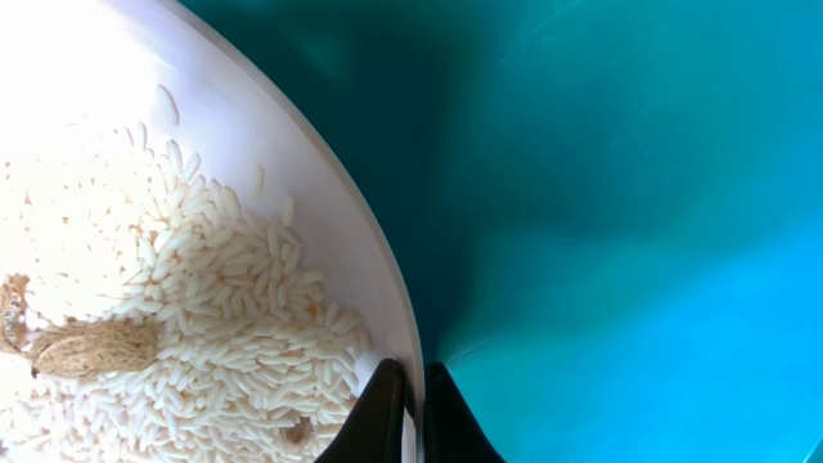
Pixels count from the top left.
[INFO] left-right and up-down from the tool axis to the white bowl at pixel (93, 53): left 6 cm, up 7 cm
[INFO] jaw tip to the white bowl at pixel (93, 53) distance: 9 cm
